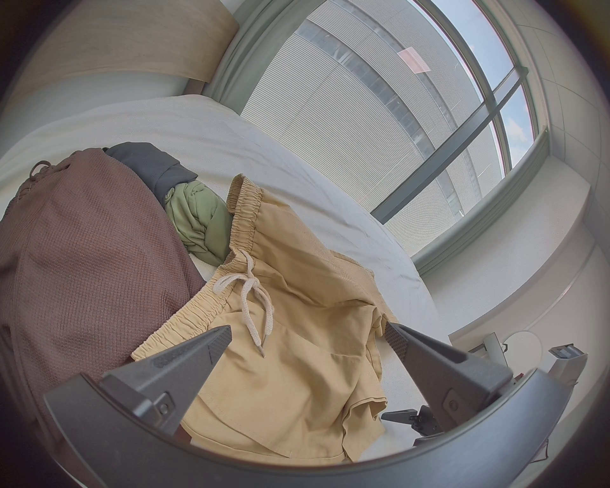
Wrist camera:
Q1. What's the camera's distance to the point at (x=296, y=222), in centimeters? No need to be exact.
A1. About 21 centimeters.

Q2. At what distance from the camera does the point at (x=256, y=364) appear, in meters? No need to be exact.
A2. About 0.15 meters.

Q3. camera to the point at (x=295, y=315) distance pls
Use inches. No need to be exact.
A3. It's roughly 9 inches from the lens.

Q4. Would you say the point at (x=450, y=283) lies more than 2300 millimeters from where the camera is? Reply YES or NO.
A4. NO

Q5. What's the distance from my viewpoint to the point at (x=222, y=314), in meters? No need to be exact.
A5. Roughly 0.15 meters.

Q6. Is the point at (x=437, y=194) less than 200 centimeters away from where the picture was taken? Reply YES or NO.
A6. YES

